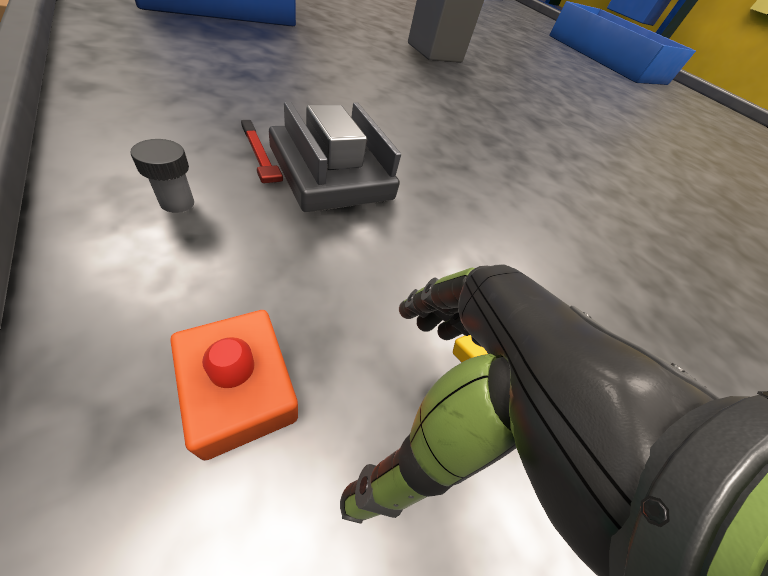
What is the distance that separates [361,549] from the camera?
24.0cm

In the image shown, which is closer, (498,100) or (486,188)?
(486,188)

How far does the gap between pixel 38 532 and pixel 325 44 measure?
112.0cm

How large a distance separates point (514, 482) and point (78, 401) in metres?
0.39

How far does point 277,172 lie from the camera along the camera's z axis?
47.8 cm

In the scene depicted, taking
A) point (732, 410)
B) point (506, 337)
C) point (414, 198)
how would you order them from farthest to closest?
point (414, 198) > point (506, 337) > point (732, 410)

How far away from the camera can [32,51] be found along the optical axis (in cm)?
50.1

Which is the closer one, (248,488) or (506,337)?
(506,337)

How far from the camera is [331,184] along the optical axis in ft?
1.46

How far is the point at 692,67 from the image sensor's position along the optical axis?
3.29 m

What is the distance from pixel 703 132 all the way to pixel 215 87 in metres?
1.67

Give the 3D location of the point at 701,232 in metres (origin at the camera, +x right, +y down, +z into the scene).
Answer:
(0.695, -0.122, 0.682)

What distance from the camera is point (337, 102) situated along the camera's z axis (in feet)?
2.28

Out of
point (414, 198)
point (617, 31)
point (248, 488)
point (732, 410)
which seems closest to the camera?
point (732, 410)

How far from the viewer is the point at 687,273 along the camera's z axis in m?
0.57

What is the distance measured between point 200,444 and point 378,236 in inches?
12.82

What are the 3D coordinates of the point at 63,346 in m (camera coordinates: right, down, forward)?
(-0.290, 0.053, 0.282)

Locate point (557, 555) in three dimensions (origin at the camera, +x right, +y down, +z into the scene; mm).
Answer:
(147, 227, 264)

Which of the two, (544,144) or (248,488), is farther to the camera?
(544,144)

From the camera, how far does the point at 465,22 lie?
3.198 feet

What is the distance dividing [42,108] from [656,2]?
4512mm

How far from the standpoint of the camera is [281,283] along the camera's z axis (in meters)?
0.37

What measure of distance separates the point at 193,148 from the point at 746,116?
7.932ft
